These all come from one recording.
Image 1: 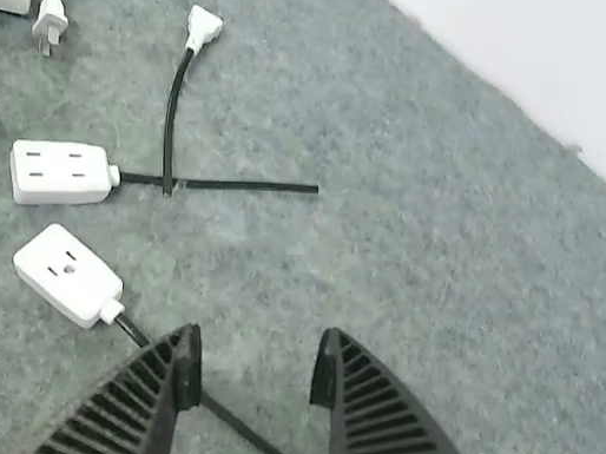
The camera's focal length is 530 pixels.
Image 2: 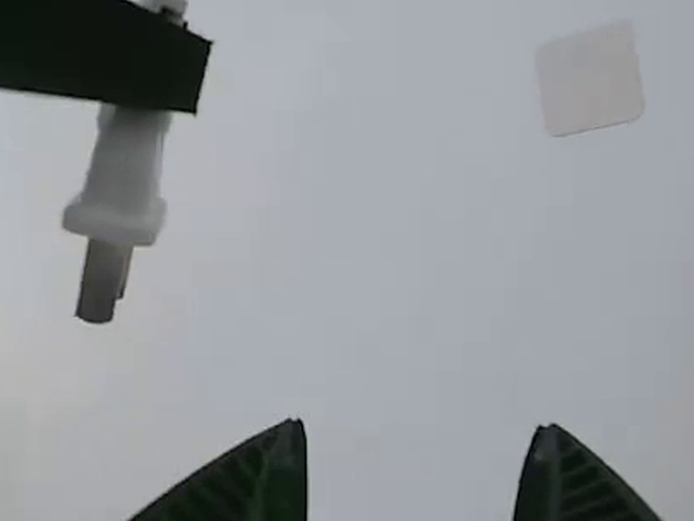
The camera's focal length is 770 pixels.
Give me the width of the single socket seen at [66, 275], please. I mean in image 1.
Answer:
3.2 centimetres
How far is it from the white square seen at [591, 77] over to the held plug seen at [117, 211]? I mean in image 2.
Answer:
37.1 centimetres
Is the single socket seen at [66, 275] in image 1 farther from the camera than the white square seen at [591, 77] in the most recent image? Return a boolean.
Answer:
false
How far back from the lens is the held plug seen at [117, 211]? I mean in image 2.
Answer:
11.3 centimetres
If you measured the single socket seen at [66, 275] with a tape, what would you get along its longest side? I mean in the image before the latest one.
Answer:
5.6 centimetres
